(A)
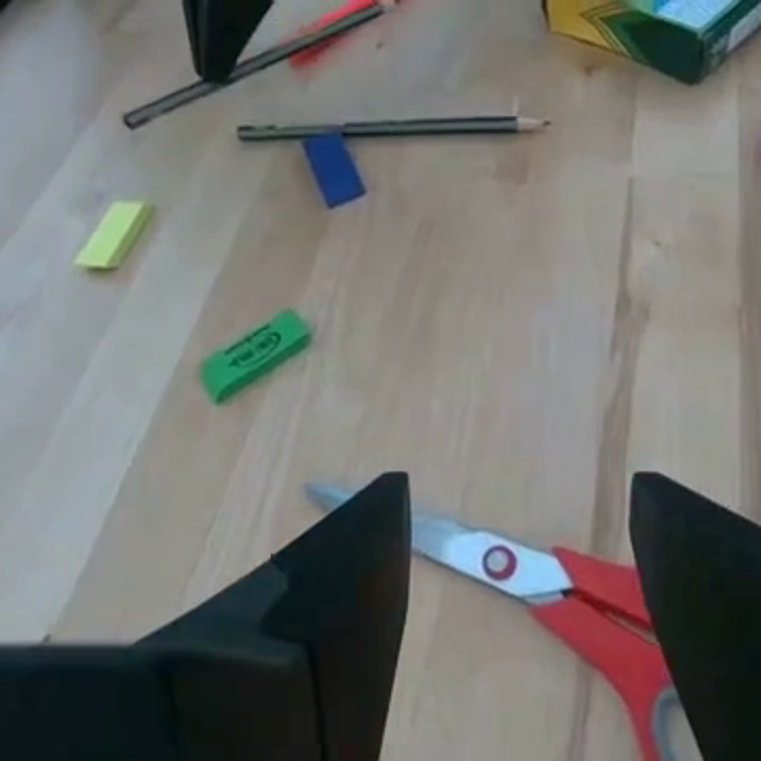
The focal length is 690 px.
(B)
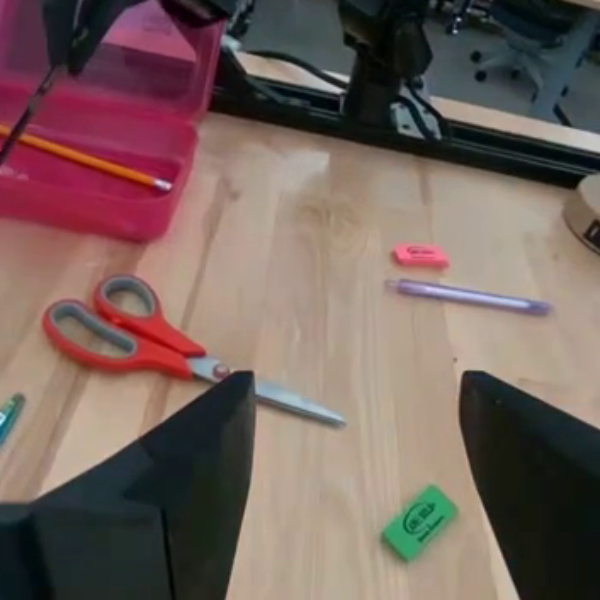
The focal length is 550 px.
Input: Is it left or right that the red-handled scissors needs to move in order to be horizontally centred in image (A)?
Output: left
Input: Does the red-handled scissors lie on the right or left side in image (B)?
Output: left
